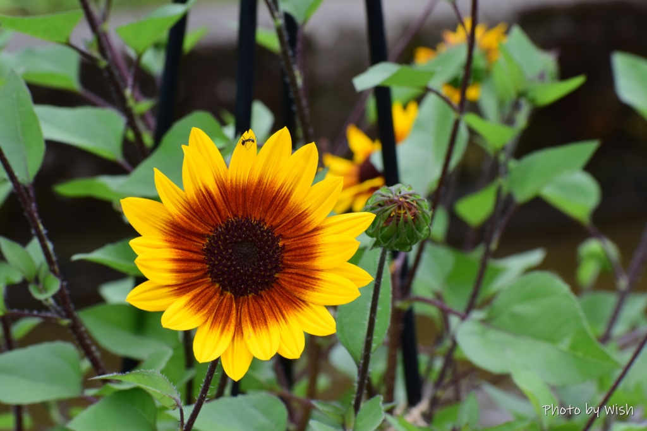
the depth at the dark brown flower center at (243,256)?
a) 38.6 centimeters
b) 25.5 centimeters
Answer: a)
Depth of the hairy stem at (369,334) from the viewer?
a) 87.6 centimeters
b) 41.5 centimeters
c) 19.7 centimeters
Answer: b)
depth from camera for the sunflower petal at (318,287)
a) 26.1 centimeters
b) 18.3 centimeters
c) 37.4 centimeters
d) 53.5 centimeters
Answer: c)
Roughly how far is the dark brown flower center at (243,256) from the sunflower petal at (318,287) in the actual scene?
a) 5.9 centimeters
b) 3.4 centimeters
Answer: b)
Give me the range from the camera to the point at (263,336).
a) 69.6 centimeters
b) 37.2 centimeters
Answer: b)
